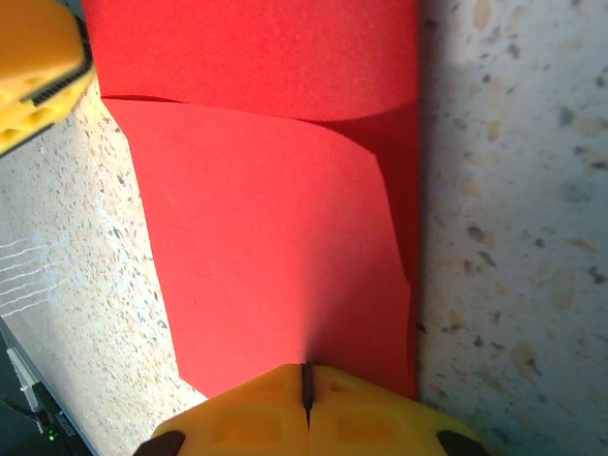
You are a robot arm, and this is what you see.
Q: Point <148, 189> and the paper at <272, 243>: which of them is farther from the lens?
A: point <148, 189>
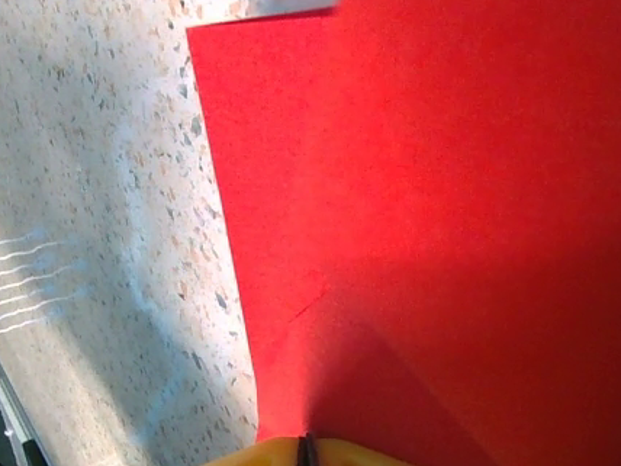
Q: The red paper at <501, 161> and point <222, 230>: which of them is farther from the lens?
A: point <222, 230>
